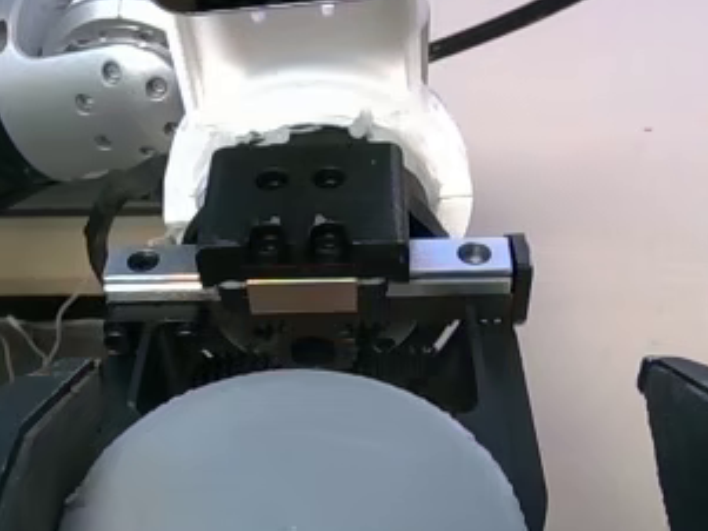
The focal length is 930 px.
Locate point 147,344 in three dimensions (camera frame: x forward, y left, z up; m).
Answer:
(0.161, 0.037, -0.014)

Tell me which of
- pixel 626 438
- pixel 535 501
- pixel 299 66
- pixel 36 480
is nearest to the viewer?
pixel 36 480

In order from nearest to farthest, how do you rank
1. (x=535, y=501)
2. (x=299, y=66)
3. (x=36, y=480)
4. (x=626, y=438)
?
(x=36, y=480) < (x=535, y=501) < (x=299, y=66) < (x=626, y=438)

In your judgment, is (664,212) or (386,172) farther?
(664,212)

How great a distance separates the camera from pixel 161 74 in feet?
0.778

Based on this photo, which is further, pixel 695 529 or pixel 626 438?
pixel 626 438

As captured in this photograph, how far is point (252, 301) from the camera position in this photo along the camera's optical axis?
0.163m

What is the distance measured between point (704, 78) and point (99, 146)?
0.407 m

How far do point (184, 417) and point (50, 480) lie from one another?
1.8 centimetres

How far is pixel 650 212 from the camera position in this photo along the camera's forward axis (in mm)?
450

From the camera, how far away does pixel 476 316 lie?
16.5 cm

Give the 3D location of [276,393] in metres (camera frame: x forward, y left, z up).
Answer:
(0.113, 0.010, -0.016)

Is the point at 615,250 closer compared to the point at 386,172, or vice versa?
the point at 386,172

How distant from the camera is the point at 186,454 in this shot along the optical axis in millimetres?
105

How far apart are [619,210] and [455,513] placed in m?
0.370

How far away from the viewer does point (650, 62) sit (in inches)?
22.35

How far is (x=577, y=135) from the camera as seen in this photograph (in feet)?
1.659

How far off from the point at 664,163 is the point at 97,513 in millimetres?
433

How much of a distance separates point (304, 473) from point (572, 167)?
401mm

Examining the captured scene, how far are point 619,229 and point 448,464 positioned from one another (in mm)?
354

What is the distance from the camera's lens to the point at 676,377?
0.115m

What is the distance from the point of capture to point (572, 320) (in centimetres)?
39.1

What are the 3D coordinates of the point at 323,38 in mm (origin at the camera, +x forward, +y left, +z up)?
(177, 6, 42)
